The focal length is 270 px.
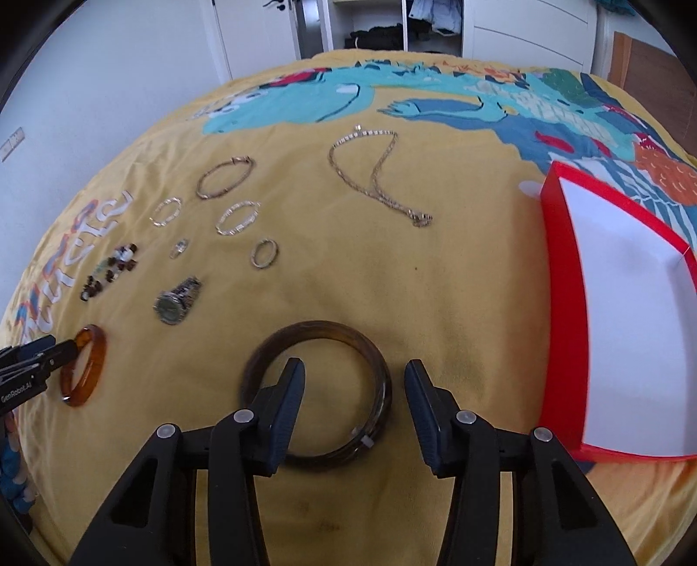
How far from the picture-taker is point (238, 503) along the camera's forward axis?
41 millimetres

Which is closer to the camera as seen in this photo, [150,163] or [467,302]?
[467,302]

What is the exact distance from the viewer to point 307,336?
0.445 feet

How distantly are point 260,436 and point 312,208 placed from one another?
0.164 metres

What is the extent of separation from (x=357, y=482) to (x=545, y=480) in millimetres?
78

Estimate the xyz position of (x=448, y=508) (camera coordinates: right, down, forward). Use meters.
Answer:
(0.040, 0.090, 0.084)

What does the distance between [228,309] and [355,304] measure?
3.03 inches

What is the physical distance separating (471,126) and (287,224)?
25.2 centimetres

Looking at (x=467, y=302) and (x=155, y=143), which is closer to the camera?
(x=467, y=302)

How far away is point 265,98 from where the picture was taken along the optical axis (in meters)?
0.406

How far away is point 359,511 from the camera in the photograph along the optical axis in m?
0.088

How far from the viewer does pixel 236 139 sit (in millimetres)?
289

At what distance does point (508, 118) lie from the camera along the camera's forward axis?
279mm

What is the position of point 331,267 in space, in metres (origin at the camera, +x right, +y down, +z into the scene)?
(-0.014, -0.018, 0.159)

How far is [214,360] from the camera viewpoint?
5.20 inches

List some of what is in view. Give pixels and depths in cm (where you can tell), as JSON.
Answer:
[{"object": "gold chain necklace", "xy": [375, 173]}, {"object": "dark brown bangle", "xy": [322, 328]}, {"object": "watch", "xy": [177, 301], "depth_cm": 15.3}, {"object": "amber bangle", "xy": [93, 361]}]

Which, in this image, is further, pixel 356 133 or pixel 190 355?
pixel 356 133

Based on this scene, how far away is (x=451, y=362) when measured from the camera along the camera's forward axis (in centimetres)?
12.1
